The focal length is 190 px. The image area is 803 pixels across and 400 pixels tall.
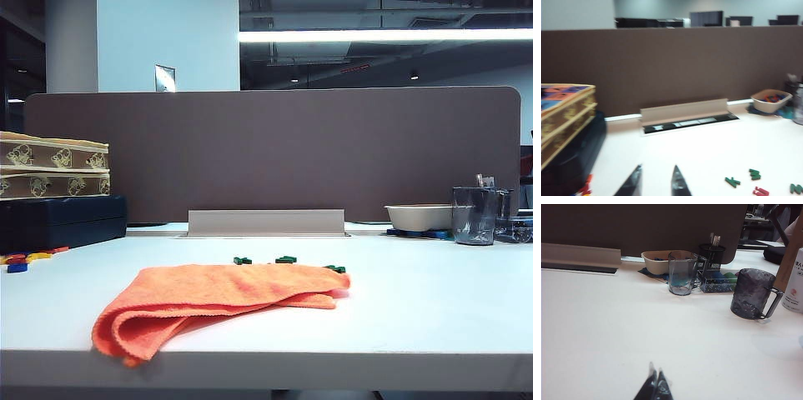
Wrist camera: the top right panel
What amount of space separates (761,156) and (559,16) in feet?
3.359

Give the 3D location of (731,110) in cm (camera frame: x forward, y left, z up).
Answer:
(79.2, -24.0, -5.3)

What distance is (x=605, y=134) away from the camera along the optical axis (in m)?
0.597

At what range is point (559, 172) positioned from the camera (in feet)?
1.220

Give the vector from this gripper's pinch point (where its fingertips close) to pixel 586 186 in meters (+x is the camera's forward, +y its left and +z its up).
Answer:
(0.326, 0.191, -0.162)

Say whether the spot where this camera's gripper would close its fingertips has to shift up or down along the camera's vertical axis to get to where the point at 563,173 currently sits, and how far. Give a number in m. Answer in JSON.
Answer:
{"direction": "down", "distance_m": 0.114}

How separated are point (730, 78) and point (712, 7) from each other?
2.933 metres

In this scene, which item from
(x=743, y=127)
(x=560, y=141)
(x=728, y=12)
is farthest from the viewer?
(x=728, y=12)

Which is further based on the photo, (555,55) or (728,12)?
(728,12)

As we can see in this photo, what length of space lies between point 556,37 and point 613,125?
34.1 centimetres

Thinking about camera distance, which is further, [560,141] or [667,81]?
[667,81]

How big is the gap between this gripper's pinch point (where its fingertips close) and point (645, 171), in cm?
40.6

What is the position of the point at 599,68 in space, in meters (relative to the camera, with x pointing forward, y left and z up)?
(0.638, 0.259, 0.103)

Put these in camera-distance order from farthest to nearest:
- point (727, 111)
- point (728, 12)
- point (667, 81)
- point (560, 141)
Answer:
1. point (728, 12)
2. point (727, 111)
3. point (667, 81)
4. point (560, 141)

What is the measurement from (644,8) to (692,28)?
2784 millimetres

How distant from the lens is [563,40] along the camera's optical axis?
1.897 feet

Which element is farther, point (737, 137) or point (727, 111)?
point (727, 111)

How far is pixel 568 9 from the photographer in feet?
2.892

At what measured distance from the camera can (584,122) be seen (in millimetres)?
513

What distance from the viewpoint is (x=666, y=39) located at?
0.658 m

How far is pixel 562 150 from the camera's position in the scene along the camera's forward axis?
41.0cm

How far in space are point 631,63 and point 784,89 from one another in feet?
2.206

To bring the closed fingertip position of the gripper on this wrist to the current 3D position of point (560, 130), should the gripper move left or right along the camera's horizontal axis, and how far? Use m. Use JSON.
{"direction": "left", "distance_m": 0.234}

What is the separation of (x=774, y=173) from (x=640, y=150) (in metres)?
0.356

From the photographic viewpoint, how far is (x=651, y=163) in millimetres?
494

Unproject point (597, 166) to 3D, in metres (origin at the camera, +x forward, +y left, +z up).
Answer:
(0.491, 0.206, -0.178)

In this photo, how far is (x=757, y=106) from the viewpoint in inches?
29.59
